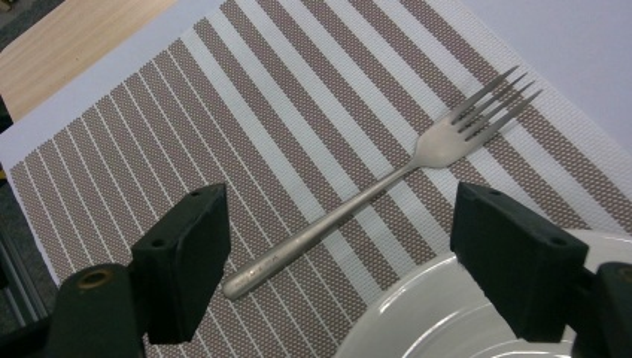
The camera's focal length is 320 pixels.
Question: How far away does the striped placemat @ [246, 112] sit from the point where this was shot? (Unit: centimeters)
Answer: around 20.2 cm

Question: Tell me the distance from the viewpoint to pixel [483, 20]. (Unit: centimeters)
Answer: around 18.9 cm

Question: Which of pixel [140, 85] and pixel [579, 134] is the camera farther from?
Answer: pixel [140, 85]

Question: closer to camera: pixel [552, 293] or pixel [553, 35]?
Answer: pixel [552, 293]

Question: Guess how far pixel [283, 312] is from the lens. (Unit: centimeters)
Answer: around 17.7 cm

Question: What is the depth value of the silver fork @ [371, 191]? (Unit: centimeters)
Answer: around 17.6 cm

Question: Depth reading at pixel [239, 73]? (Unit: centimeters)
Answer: around 20.8 cm

